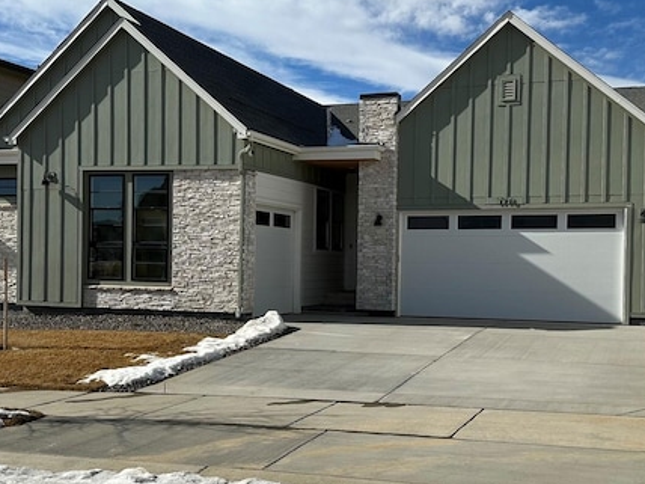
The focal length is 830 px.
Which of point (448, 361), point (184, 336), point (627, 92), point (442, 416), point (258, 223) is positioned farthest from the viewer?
point (627, 92)

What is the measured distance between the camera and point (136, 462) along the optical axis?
7444mm

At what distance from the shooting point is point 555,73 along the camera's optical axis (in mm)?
17891

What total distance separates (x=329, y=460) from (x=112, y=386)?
16.2 feet

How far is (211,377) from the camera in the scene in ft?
39.3

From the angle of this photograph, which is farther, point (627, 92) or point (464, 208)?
point (627, 92)

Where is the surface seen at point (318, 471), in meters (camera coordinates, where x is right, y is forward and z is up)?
(-0.03, 6.96, -1.94)

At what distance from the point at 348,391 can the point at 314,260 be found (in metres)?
10.2

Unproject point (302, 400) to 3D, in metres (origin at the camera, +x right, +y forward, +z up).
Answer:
(-0.25, 10.34, -1.98)

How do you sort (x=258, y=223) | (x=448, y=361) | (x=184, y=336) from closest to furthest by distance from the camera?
(x=448, y=361)
(x=184, y=336)
(x=258, y=223)

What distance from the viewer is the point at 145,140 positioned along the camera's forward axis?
1817 centimetres

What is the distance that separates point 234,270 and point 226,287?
0.39 meters

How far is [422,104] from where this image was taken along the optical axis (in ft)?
62.2

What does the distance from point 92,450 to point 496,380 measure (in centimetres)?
564

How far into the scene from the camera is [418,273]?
1907 centimetres

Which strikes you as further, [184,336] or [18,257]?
[18,257]

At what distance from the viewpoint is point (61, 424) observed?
29.7 feet

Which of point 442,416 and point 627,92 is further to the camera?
point 627,92

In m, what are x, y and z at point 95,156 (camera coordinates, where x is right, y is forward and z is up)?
(-4.98, 18.58, 1.88)

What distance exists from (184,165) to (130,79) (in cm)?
226

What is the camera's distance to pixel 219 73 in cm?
2004

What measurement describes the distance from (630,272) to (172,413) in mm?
11334

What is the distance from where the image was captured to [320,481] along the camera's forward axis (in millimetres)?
6697
